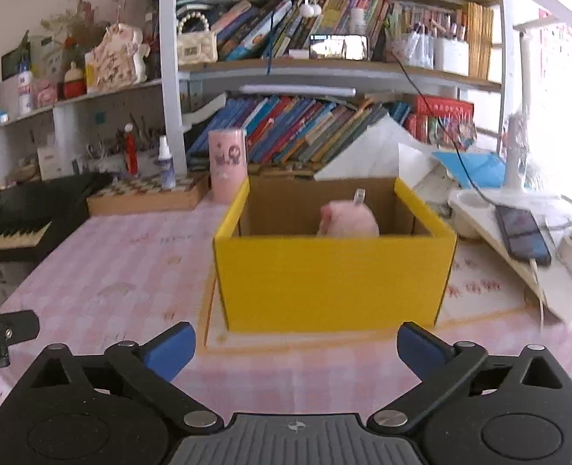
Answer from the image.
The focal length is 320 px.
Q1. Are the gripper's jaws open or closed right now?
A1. Open

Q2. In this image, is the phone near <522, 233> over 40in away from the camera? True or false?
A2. False.

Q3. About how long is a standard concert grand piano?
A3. A concert grand piano is usually about 2.7 metres (9 feet) long.

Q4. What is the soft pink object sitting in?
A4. The open yellow box

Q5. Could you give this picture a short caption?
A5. Robot gripper facing a cluttered desk

